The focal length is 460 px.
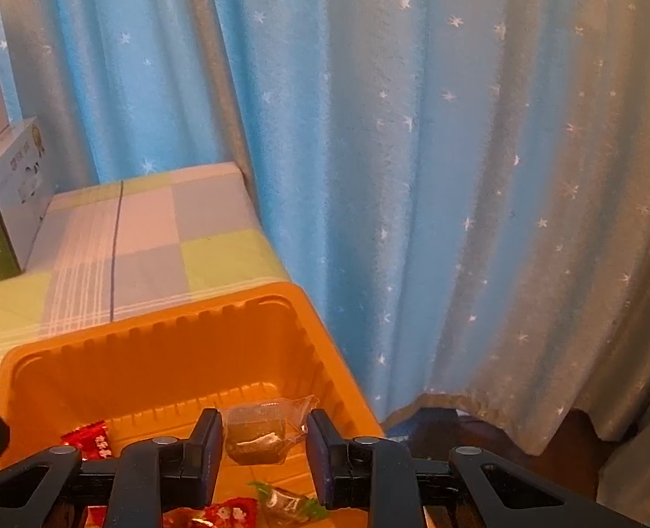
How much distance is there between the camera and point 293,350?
30.5 centimetres

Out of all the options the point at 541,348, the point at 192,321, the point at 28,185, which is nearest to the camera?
the point at 192,321

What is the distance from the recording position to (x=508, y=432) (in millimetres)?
1126

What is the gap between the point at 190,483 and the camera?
8.2 cm

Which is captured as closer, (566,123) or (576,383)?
(566,123)

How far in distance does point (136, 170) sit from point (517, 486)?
81.2 cm

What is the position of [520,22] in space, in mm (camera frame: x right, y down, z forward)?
(316, -381, 622)

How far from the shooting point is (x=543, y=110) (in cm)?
70.7

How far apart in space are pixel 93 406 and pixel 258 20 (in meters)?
0.572

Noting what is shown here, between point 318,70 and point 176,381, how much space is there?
0.554m

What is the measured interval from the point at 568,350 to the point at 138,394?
0.911 m

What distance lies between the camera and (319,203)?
83.8 cm

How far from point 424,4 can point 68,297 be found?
0.600m

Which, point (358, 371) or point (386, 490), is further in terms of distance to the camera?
point (358, 371)

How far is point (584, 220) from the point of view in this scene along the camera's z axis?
79.4 centimetres

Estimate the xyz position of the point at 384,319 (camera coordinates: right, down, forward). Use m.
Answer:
(0.116, 0.105, 0.898)

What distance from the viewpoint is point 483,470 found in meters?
0.081

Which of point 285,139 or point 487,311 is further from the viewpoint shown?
point 487,311

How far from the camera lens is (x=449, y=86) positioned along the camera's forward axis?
68.6cm

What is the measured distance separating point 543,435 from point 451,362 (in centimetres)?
31.9

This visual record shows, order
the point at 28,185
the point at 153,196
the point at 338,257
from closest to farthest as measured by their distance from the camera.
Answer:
the point at 28,185 < the point at 153,196 < the point at 338,257

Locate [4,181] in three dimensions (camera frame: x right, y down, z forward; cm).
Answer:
(-35.7, -10.4, 43.6)

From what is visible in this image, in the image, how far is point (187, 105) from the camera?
70.2 centimetres
